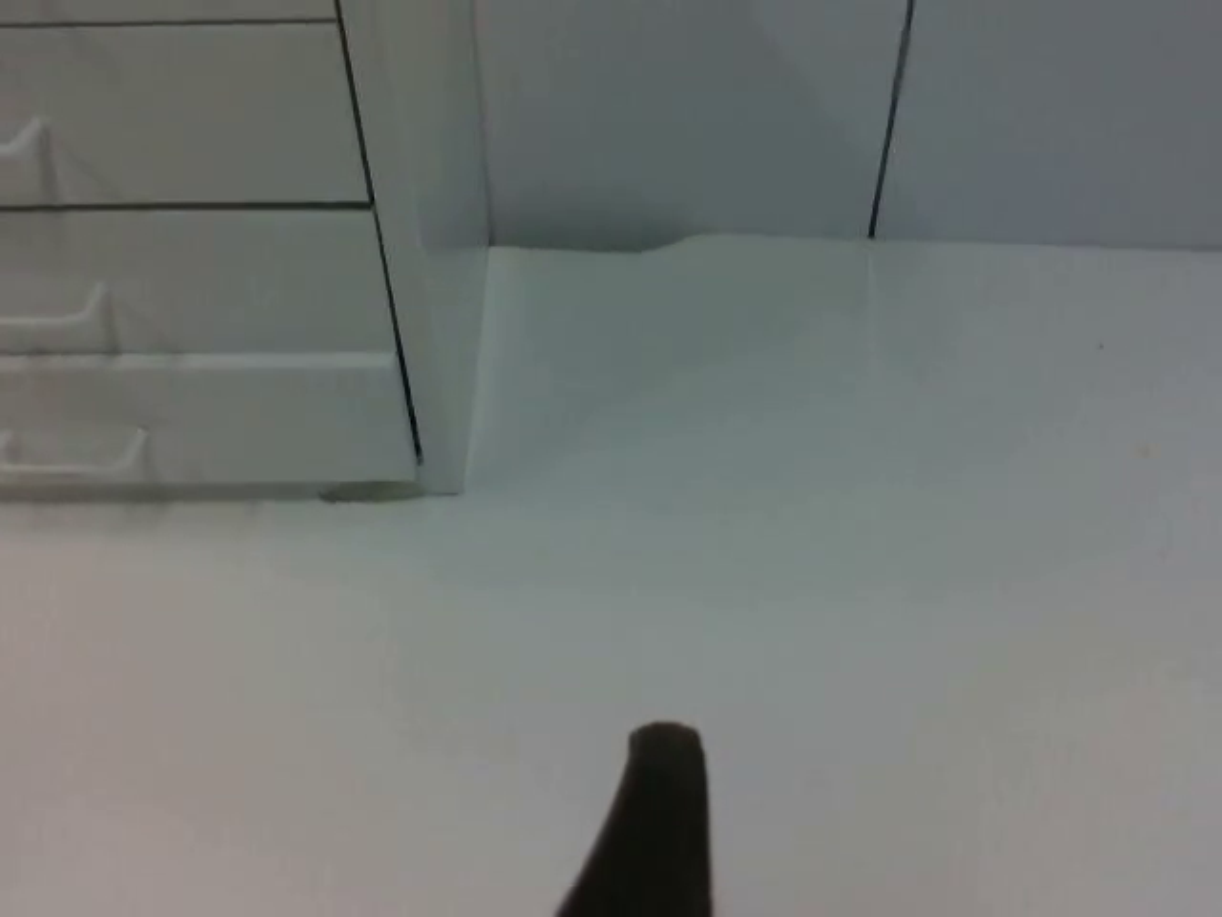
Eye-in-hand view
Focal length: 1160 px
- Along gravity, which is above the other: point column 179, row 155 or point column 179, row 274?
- Point column 179, row 155.
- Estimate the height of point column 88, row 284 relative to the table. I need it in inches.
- 5.6 inches.
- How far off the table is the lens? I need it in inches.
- 16.5 inches.
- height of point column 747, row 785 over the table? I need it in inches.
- 0.0 inches.
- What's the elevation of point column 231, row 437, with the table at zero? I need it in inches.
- 2.3 inches.
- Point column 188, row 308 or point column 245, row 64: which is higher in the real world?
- Point column 245, row 64.
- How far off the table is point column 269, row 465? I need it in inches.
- 1.5 inches.
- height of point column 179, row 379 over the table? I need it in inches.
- 3.7 inches.
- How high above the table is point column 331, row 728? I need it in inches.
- 0.0 inches.
